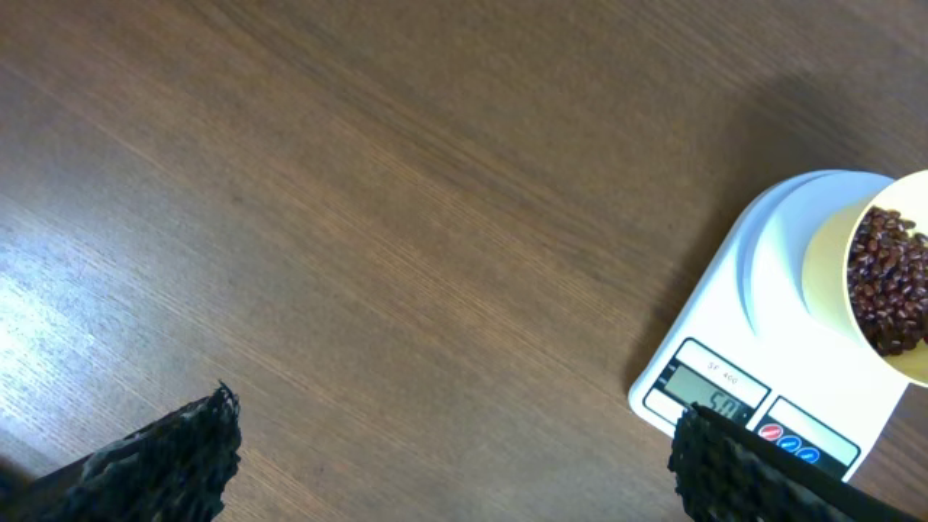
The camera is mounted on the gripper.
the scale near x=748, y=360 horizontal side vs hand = Right
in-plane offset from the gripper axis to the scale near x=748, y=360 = 0.187m right, 0.121m down
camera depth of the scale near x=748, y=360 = 0.307m
